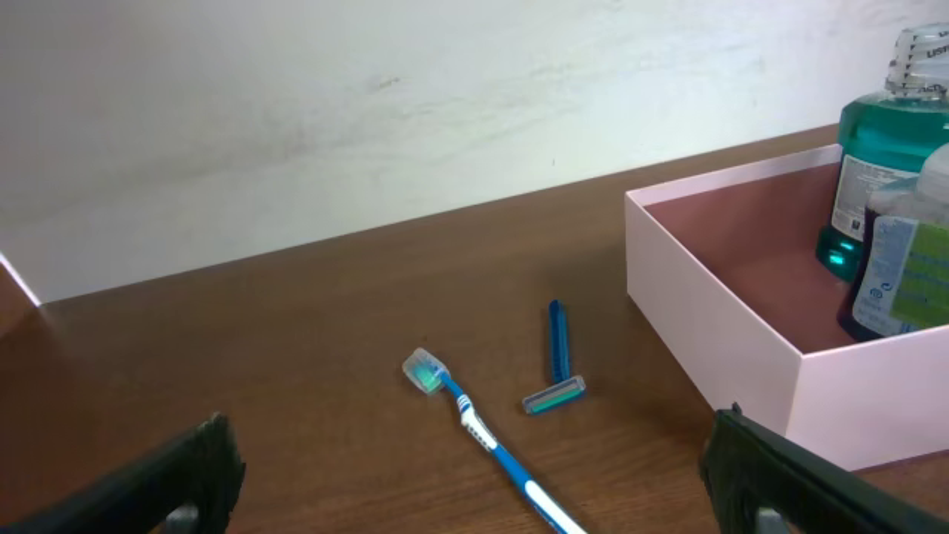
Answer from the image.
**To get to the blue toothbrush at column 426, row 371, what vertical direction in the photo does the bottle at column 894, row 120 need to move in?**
Down

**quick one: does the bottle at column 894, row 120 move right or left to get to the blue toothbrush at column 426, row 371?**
Left

